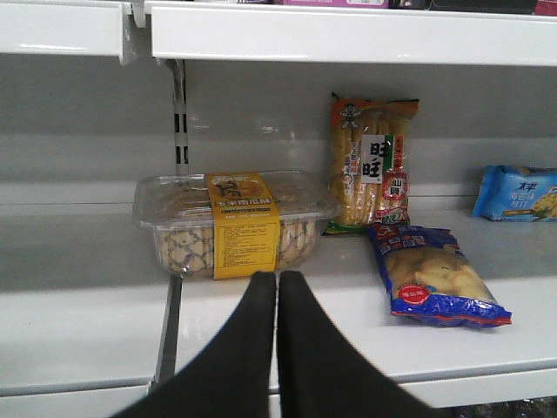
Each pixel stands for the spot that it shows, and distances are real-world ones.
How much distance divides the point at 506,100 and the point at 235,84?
1.451 ft

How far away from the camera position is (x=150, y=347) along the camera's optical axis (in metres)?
0.415

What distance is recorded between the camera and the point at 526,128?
0.728 m

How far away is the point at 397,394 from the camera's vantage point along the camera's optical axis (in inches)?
2.53

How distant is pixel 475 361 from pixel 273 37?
0.350 meters

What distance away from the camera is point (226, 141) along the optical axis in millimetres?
659

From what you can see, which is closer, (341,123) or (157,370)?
(157,370)

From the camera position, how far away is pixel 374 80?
2.157ft

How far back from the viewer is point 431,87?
0.676m

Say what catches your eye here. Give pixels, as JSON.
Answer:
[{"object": "clear biscuit box", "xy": [231, 223]}]

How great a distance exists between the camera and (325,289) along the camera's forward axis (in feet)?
1.657

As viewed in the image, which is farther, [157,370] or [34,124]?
[34,124]

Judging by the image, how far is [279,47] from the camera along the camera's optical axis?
10.10 inches

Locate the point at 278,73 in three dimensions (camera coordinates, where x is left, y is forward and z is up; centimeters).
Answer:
(0.4, 63.1, 18.4)

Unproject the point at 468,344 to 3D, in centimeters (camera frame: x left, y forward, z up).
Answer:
(-18.8, 43.4, -14.7)

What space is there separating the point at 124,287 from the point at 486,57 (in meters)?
0.436

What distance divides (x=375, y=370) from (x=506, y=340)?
1.436 ft

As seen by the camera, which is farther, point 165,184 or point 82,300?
point 165,184
